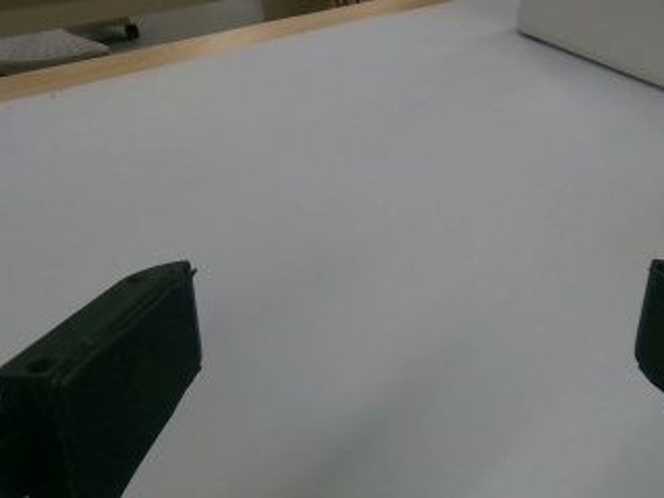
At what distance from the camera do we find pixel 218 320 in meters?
0.193

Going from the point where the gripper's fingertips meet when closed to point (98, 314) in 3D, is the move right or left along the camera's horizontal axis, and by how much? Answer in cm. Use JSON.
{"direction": "left", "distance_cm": 5.5}

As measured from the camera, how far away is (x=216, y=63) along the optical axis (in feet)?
1.224

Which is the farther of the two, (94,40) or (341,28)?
(94,40)

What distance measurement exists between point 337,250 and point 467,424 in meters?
0.100

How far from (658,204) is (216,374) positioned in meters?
0.252

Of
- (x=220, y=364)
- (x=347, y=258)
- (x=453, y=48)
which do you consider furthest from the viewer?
(x=453, y=48)

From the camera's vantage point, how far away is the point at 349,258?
0.217 m

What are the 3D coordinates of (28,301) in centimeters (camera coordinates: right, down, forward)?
(-12.9, 2.3, 20.2)

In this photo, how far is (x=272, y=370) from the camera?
0.577 ft

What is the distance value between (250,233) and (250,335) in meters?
0.062

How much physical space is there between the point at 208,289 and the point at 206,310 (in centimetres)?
1.2

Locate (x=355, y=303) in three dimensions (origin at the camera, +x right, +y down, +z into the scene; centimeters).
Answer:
(1.1, 2.4, 19.8)

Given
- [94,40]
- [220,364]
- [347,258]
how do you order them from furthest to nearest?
1. [94,40]
2. [347,258]
3. [220,364]

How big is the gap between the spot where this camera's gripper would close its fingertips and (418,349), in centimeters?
7.7

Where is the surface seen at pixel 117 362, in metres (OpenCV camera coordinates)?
(-0.031, 0.016, 0.068)

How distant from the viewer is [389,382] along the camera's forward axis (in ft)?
0.559

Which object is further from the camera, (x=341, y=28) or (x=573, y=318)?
(x=341, y=28)

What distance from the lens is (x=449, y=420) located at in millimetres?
159

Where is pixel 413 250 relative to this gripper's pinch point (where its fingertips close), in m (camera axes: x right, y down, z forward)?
(0.022, -0.007, 0.108)

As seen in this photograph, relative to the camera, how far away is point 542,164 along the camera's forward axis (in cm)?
27.1

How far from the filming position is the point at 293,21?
0.492 meters

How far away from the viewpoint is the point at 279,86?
345 millimetres

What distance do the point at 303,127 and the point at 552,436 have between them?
23.1 cm

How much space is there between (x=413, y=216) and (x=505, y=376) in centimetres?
9.8

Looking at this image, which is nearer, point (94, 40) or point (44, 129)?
point (44, 129)

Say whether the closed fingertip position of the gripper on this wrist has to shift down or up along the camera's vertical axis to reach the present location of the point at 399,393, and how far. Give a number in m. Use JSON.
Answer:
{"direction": "down", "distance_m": 0.047}
